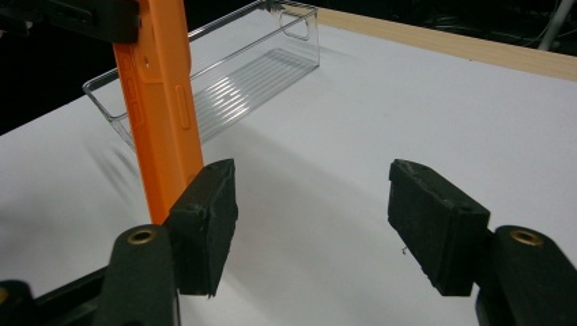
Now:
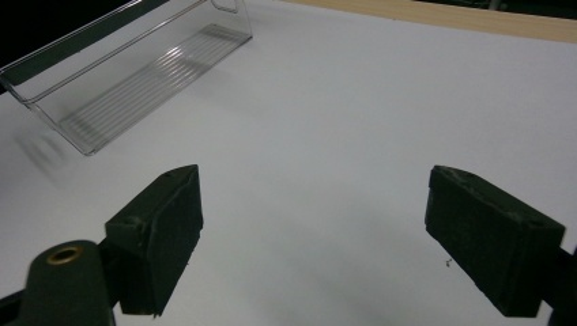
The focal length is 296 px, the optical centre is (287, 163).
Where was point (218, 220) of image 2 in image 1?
[294, 261]
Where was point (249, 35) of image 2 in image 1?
[317, 64]
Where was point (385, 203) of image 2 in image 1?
hidden
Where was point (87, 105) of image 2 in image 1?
hidden
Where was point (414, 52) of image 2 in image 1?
[496, 97]
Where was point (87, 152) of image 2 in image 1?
hidden
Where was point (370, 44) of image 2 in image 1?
[447, 84]
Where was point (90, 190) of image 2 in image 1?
hidden
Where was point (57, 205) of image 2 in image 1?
[127, 222]
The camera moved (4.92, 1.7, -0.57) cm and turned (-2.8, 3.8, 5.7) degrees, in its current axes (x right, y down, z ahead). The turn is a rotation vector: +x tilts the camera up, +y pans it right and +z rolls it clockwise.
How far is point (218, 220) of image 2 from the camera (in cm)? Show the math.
Same point in image 1: (294, 261)
Lens distortion: small
Corrected for the turn = (294, 261) rotated by (2.8, -3.8, -5.7) degrees = (283, 245)
Parallax in x = 283 - 218 = 65 px
Pixels from centre = 283 - 287 = -4 px
Depth = (focal length * move right - pixels from centre * move ahead) / parallax = (296 * 4.92 - (-4) * (-0.57)) / 65 = (1456.32 - 2.28) / 65 = 1454.04 / 65 = 22.4 cm
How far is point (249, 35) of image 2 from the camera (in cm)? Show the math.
Same point in image 1: (317, 64)
Lens distortion: small
Corrected for the turn = (317, 64) rotated by (2.8, -3.8, -5.7) degrees = (287, 46)
Parallax in x = 287 - 249 = 38 px
Pixels from centre = 287 - 287 = 0 px
Depth = (focal length * move right - pixels from centre * move ahead) / parallax = (296 * 4.92 - 0 * (-0.57)) / 38 = (1456.32 - 0) / 38 = 1456.32 / 38 = 38.3 cm
